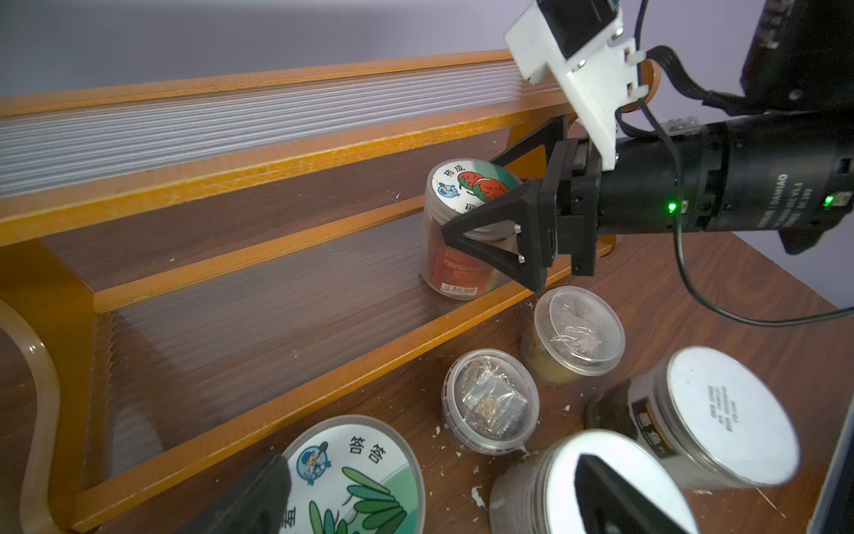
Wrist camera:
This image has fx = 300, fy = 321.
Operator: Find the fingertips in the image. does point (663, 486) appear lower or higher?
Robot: Lower.
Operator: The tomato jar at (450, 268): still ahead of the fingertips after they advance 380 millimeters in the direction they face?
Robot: Nope.
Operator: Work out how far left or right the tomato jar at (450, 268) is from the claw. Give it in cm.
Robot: 2.0 centimeters to the right.
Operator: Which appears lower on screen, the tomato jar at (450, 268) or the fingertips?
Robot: The fingertips.
